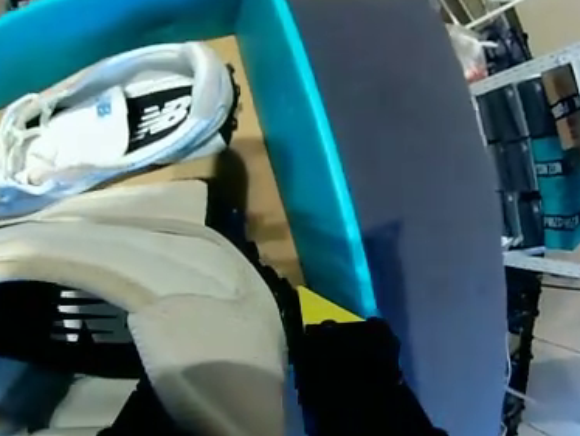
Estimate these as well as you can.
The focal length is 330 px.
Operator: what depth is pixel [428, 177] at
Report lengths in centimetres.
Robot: 38.5
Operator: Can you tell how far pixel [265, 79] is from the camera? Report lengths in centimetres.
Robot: 25.7
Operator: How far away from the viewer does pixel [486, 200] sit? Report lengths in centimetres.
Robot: 41.8
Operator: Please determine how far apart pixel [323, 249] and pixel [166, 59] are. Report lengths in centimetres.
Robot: 19.2
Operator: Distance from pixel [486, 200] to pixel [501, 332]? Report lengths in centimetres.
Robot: 24.4
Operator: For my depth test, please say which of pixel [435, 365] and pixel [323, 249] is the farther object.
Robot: pixel [435, 365]
